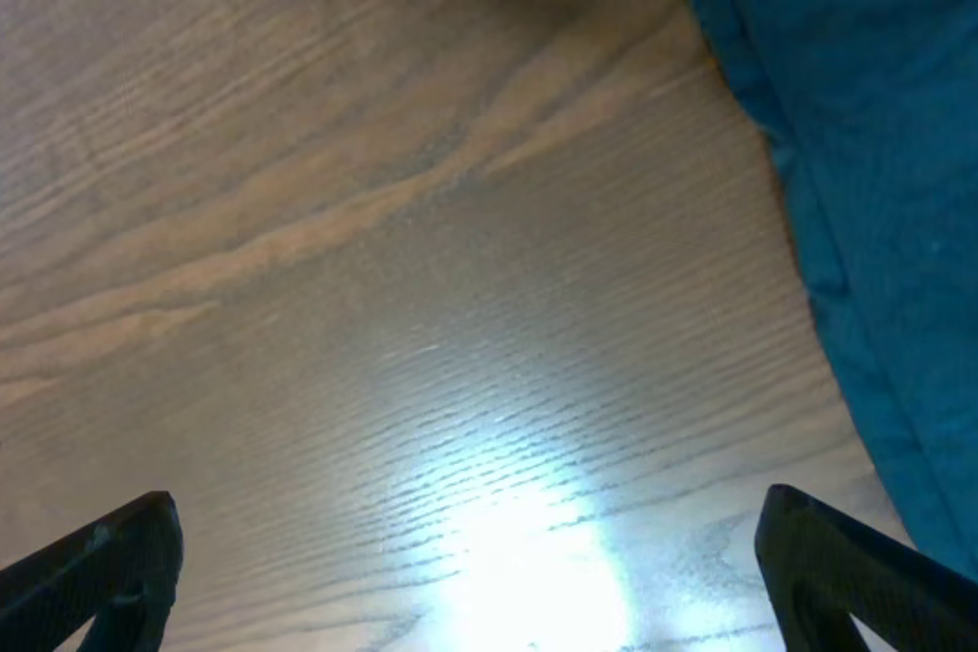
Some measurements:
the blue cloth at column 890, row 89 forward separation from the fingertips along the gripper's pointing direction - 15.9cm
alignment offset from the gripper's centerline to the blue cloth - 15.6cm to the right, then 6.1cm up
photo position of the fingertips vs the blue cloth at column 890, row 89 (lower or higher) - lower
